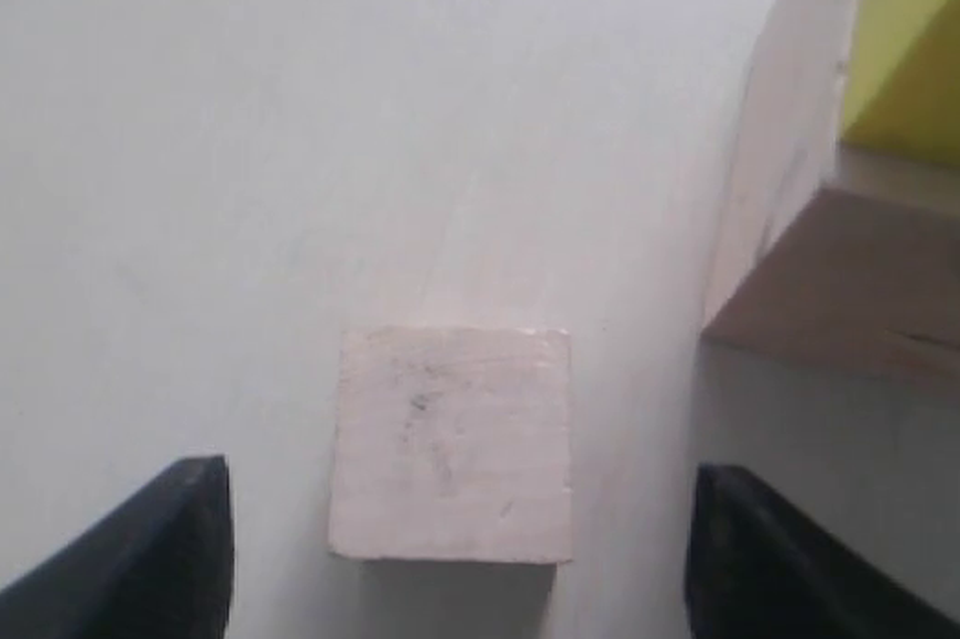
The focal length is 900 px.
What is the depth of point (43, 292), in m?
0.207
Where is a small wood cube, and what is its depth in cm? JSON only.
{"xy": [453, 414], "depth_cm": 15.3}
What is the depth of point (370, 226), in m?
0.208
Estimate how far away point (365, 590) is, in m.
0.182
